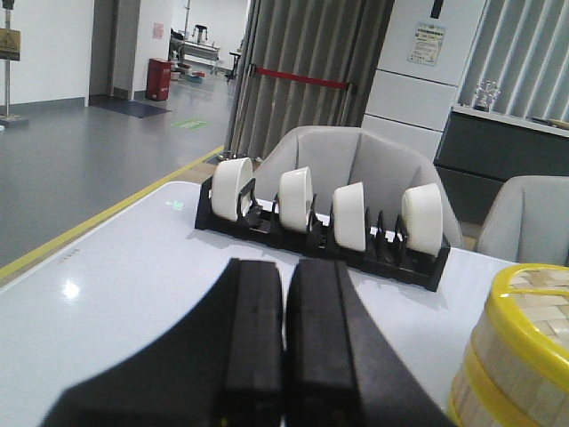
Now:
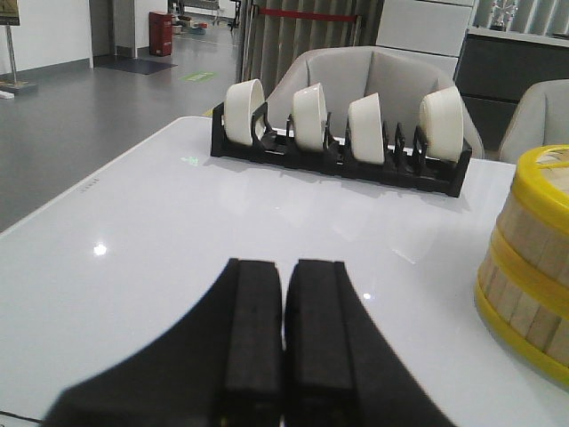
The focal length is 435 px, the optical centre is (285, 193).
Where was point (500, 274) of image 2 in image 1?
[472, 396]
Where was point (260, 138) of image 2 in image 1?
[245, 214]
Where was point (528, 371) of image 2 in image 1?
out of view
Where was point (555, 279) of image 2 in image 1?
[524, 413]
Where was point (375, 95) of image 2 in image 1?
[360, 184]
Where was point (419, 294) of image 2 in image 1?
hidden
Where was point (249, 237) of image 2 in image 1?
hidden
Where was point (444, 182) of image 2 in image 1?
[423, 276]
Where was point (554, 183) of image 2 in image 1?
[526, 313]
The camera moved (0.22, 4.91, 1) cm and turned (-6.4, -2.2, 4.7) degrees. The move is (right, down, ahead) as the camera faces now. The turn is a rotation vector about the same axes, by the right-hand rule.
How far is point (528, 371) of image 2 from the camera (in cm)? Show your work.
Same point in image 1: out of view, so can't triangulate
Depth ≈ 35.8 cm
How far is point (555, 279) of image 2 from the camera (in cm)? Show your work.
Same point in image 1: (524, 413)
Lens distortion: small
Without the rotation = (524, 413) rotated by (6.4, 2.2, -4.7) degrees = (550, 339)
Shift in y = 339 − 279 = 60 px
Pixels from centre = 339 − 193 = 146 px
Depth = (focal length × move down − pixels from centre × move ahead) / shift = (435 × 4.91 − 146 × 1) / 60 = (2135.85 − 146) / 60 = 1989.85 / 60 = 33.2 cm
